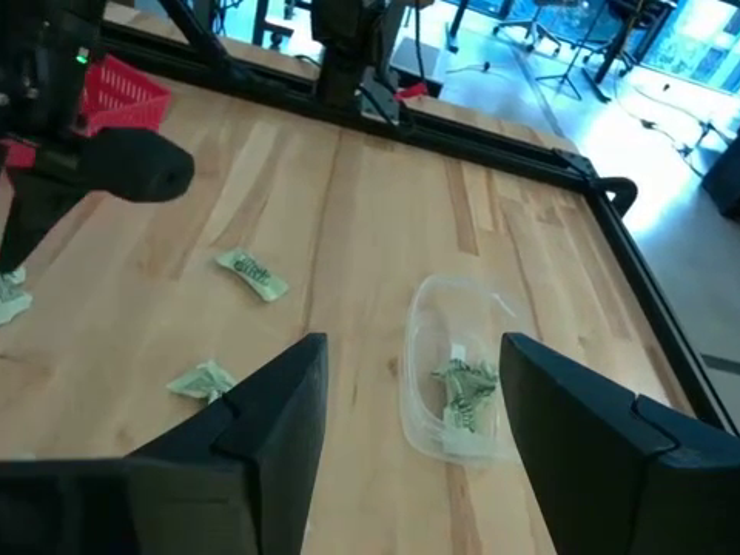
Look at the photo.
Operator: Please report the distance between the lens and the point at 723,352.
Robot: 2.03 meters.
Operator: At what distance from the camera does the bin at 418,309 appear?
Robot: 0.43 meters.
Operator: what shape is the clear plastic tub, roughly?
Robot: Rectangular with rounded corners
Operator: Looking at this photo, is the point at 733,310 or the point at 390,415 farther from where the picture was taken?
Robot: The point at 733,310.
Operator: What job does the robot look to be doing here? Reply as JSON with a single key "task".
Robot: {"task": "picking up small wrapped packets and putting them in a container"}
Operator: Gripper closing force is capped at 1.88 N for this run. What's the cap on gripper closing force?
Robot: 1.88 N
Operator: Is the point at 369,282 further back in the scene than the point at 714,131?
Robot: No.
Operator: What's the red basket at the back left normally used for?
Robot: It's normally used for holding or carrying small items.
